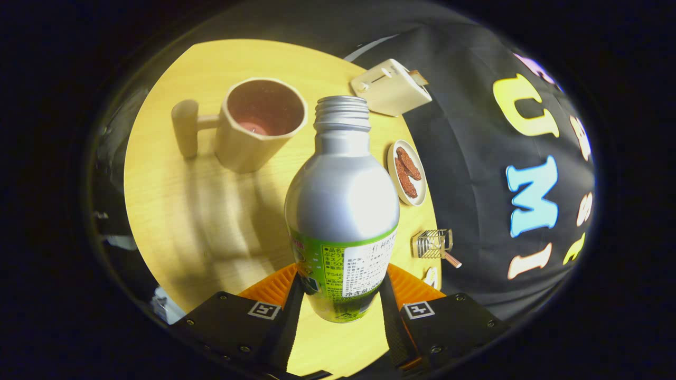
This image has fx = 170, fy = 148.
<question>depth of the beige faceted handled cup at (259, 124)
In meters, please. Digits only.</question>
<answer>0.227</answer>
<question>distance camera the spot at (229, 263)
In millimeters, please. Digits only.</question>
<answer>184</answer>
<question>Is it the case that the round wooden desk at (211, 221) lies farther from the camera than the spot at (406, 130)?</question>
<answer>no</answer>
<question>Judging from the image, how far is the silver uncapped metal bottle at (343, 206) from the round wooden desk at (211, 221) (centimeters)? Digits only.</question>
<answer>21.2</answer>
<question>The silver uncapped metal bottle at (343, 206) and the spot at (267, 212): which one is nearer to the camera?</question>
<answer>silver uncapped metal bottle at (343, 206)</answer>
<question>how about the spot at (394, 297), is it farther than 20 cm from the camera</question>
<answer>no</answer>
